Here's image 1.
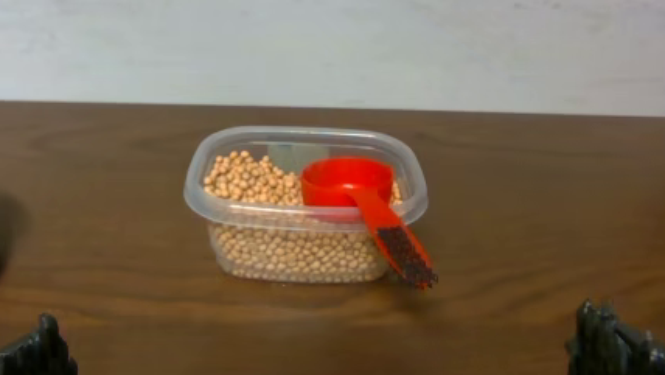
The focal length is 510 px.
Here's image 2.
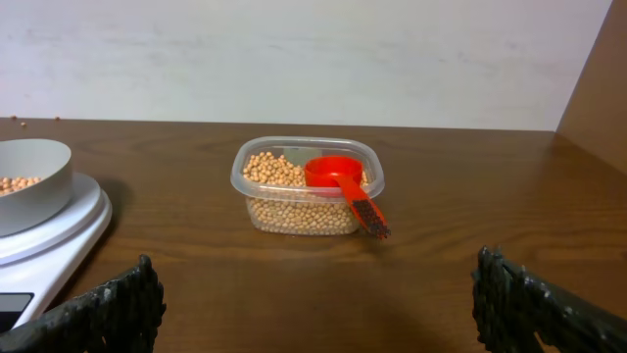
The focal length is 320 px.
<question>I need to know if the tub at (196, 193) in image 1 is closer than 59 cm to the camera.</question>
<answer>Yes</answer>
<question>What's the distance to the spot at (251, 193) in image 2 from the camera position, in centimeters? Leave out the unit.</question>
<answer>30.3</answer>
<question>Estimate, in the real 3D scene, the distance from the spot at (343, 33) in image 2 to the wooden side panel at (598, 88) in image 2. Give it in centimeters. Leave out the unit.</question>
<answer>46.4</answer>
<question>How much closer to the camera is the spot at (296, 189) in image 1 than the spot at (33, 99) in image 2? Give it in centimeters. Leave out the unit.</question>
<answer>19.8</answer>
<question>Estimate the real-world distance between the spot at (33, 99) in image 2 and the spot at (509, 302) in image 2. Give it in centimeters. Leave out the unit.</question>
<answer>74.5</answer>
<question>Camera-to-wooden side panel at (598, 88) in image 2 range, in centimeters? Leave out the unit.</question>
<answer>56.0</answer>
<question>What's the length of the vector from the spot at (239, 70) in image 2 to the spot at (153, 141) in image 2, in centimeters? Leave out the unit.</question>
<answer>19.0</answer>
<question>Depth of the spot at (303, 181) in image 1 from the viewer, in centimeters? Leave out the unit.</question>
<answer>34.8</answer>
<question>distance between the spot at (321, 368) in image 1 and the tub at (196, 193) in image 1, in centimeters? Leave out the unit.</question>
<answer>12.7</answer>
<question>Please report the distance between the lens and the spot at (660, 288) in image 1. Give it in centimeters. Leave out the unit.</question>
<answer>37.4</answer>
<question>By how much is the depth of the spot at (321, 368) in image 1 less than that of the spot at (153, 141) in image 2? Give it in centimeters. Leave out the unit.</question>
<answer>23.8</answer>
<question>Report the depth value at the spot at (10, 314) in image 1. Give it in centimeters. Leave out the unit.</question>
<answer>30.7</answer>
